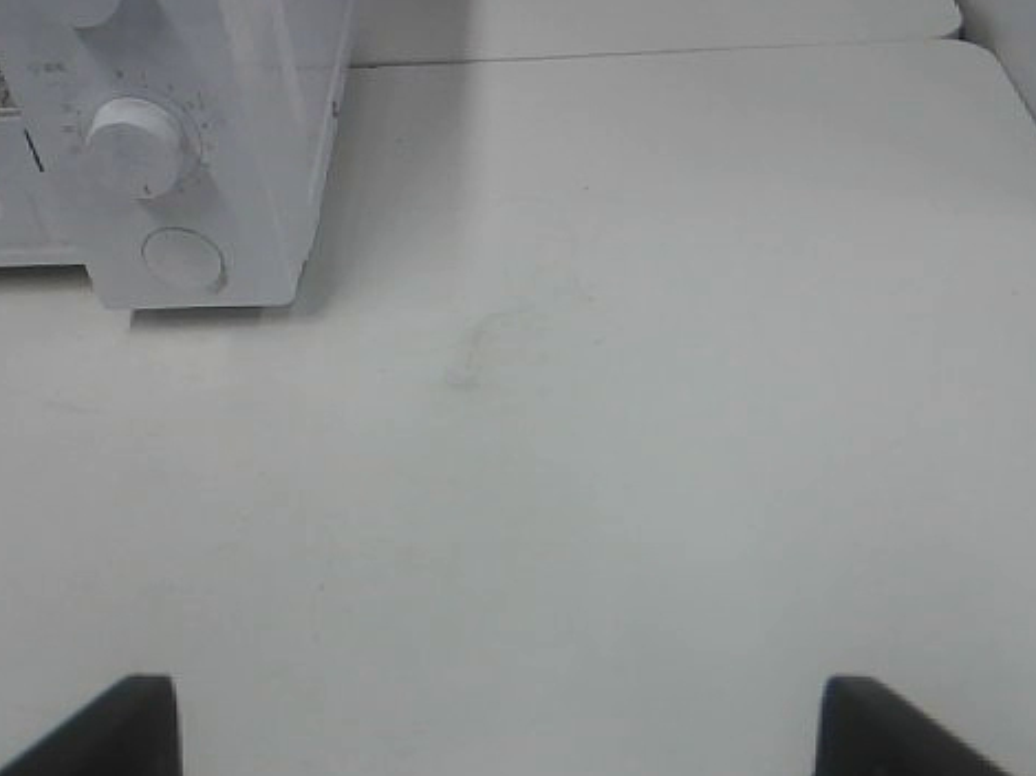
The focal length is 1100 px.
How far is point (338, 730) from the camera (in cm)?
39.0
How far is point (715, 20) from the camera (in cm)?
70.6
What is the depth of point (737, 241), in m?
0.561
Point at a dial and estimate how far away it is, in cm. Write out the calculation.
Pixel: (139, 148)
Endpoints: (117, 193), (160, 107)
Size in the image = sqrt((160 - 117)**2 + (193 - 107)**2) = 96 px
Real size ~ 4.1 cm
Distance = focal length * real size / size in the image = 1100 * 4.1 / 96 = 47.0 cm
